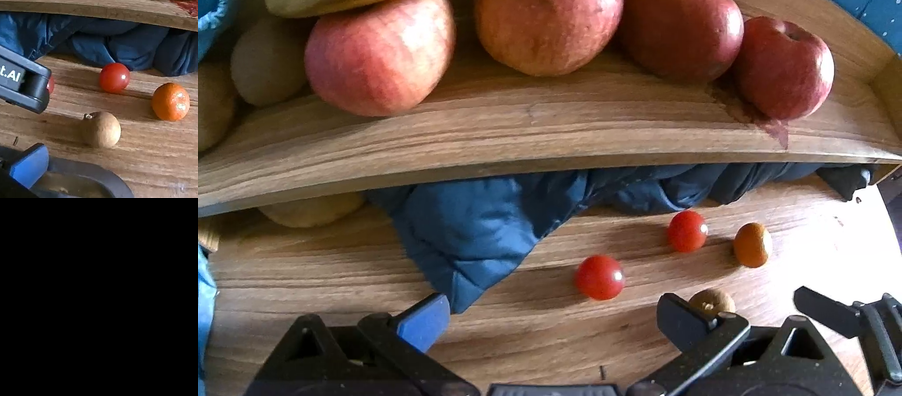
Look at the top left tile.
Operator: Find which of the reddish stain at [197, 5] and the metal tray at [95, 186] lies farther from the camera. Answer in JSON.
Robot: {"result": "reddish stain"}
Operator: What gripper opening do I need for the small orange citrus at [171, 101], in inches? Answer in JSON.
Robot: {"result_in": 1.2}
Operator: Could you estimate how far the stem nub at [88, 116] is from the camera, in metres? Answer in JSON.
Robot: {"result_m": 0.171}
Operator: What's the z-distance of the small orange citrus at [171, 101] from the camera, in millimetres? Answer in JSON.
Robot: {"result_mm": 183}
